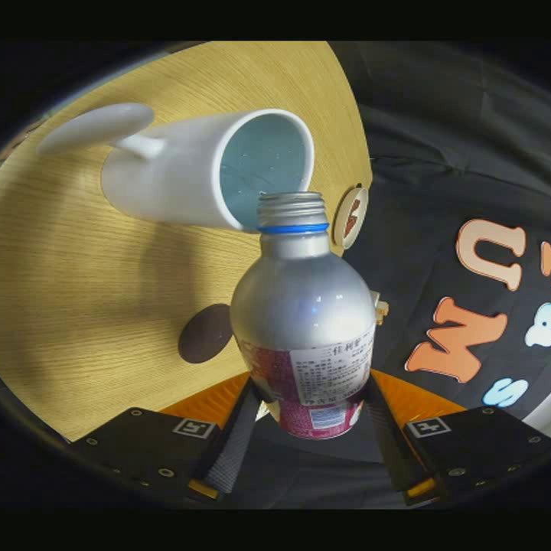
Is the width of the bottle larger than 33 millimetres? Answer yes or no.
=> yes
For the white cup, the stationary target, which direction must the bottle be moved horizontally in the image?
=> left
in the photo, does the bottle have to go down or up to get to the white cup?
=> up
